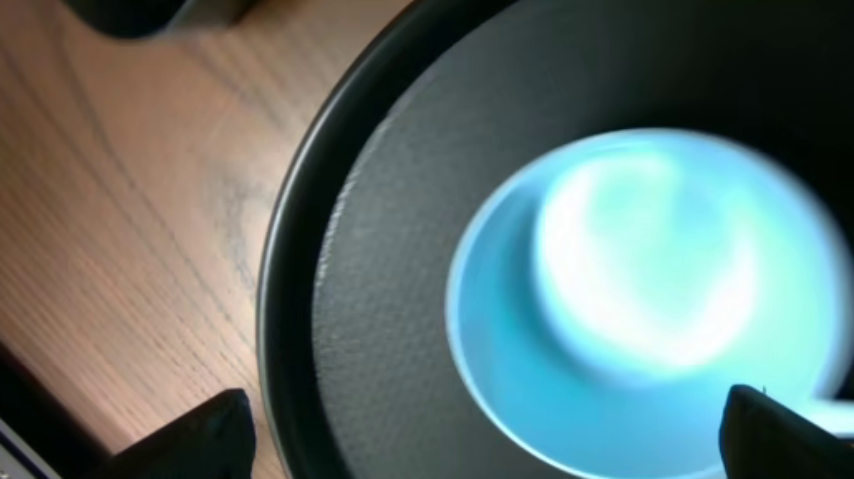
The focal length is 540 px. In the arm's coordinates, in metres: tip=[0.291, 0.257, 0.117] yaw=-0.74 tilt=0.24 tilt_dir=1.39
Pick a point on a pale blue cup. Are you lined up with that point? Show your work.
Pale blue cup: pixel (655, 219)
Where the gripper would land: (529, 255)
Error right in the picture ≈ 0.047 m
Error up in the picture ≈ 0.016 m
Picture right, in the arm's axes = (cos(yaw), sin(yaw)) = (cos(-0.74), sin(-0.74)) = (0.738, -0.674)
Picture up, in the arm's axes = (-sin(yaw), cos(yaw)) = (0.674, 0.738)
Move = error right × picture right + error up × picture up = 0.047 × (0.738, -0.674) + 0.016 × (0.674, 0.738) = (0.045, -0.020) m
Target = tip + move = (0.291, 0.257) + (0.045, -0.020) = (0.336, 0.237) m
Length of the move = √(0.045² + (-0.020)²) = 0.049 m
Lined up (within 0.02 m)? 0.049 ≥ 0.02, so no
